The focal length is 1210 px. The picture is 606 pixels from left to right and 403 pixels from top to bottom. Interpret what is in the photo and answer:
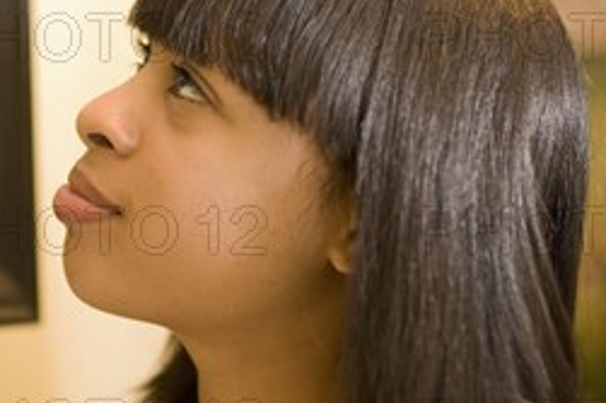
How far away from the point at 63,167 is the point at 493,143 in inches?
28.4

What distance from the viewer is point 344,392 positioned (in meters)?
1.04

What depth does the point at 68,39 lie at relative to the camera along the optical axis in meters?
1.59

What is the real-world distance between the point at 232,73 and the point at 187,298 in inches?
7.9

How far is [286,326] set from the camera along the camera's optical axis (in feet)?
3.69

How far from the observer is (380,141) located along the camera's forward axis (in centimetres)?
101

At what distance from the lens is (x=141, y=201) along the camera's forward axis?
105 cm

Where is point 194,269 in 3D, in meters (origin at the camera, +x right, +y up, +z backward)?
(-0.09, -0.06, -1.04)

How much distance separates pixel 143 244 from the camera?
1.05 meters

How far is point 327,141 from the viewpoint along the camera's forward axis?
102 centimetres

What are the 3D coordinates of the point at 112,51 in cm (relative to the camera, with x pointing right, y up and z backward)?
(-28, 22, -177)

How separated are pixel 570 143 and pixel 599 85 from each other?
139 inches

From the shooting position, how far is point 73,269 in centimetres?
109

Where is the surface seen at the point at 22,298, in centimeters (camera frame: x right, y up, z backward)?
(-30, -10, -129)

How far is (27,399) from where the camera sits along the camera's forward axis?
56.7 inches

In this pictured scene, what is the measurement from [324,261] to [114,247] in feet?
0.62

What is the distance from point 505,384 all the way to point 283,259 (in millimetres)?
211

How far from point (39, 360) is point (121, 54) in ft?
1.73
